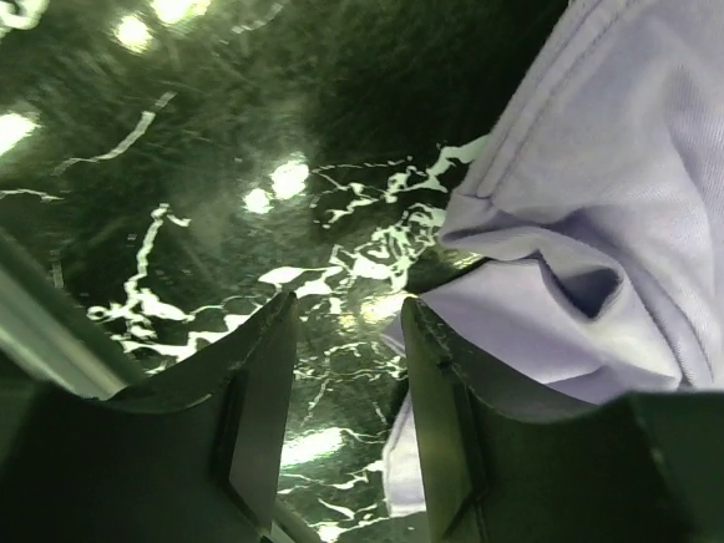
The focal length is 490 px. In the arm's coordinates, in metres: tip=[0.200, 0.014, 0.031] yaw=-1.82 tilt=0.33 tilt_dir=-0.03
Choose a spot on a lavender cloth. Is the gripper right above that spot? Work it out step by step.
Lavender cloth: pixel (604, 194)
Spot straight below the gripper: (355, 266)
Offset right in the image ≈ 0.071 m
Offset up in the image ≈ 0.037 m
Image right, in the arm's axes = (cos(yaw), sin(yaw)) = (cos(-1.82), sin(-1.82)) = (-0.247, -0.969)
Image up, in the arm's axes = (-sin(yaw), cos(yaw)) = (0.969, -0.247)
Move = offset right * image right + offset up * image up = 0.071 * (-0.247, -0.969) + 0.037 * (0.969, -0.247) = (0.018, -0.078) m
Goal = tip + move = (0.200, 0.014) + (0.018, -0.078) = (0.218, -0.064) m
Distance to move = sqrt(0.018^2 + (-0.078)^2) = 0.080 m
Lined up (within 0.02 m)? 0.080 >= 0.02, so no
